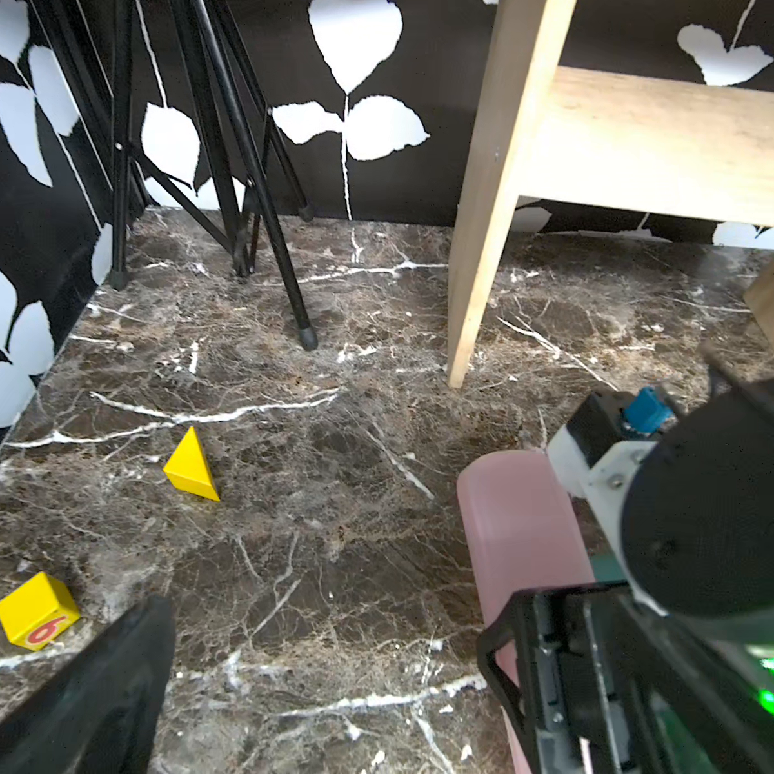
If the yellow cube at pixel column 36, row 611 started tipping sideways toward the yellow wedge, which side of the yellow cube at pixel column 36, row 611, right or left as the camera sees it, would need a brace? right
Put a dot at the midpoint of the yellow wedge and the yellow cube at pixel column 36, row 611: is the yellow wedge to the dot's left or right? right
